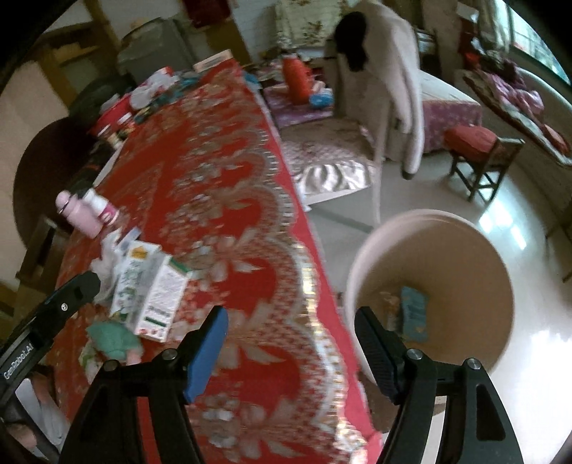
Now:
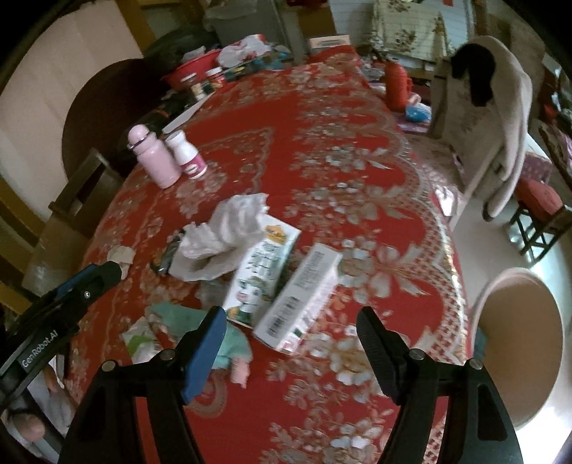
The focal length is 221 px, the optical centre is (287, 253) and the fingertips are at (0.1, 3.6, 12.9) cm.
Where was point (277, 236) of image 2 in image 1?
[141, 254]
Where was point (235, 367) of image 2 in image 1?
[127, 355]
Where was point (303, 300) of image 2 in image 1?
[145, 296]
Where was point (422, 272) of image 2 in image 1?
[256, 249]
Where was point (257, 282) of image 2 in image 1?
[129, 290]
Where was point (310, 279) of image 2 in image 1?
[150, 279]
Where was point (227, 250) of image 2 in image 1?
[111, 273]
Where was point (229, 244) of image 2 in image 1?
[111, 269]
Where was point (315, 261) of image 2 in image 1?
[153, 265]
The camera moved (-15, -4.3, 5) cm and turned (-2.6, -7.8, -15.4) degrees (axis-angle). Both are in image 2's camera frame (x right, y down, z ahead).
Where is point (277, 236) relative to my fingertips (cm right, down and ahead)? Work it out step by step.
Match in image 1: (141, 254)
Lens distortion: too large to triangulate
Depth by eye ≈ 23.7 cm
Right of the camera = (x - centre x) · depth / focal length = (277 - 287) · 23.7 / 221 = -1.1 cm
Down from the camera = (y - centre y) · depth / focal length = (236 - 253) · 23.7 / 221 = -1.8 cm
Offset = (right, down, depth) - fingertips = (-1.1, -1.8, 23.7) - (0.1, 3.6, 12.9) = (-1.2, -5.4, 10.8) cm
Between the fingers? no
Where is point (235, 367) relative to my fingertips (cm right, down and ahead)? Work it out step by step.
Match in image 1: (127, 355)
Lens distortion: too large to triangulate
Depth by eye ≈ 18.6 cm
Right of the camera ≈ -4.9 cm
Down from the camera ≈ 10.8 cm
Offset = (right, down, depth) - fingertips = (-4.9, 10.8, 18.6) - (0.1, 3.6, 12.9) = (-5.0, 7.2, 5.7) cm
Between the fingers? no
